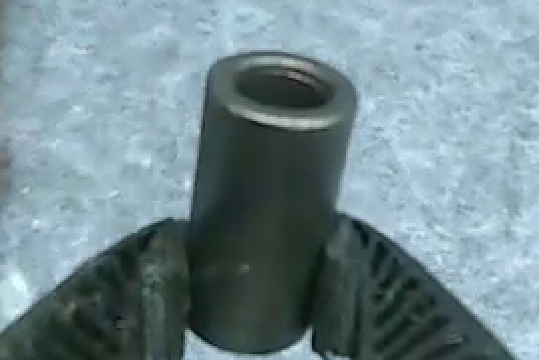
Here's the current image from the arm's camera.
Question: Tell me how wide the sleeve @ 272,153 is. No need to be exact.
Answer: 2 cm

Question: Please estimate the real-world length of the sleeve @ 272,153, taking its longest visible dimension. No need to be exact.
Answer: 4 cm

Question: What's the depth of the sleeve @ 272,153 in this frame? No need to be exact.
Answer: 11 cm

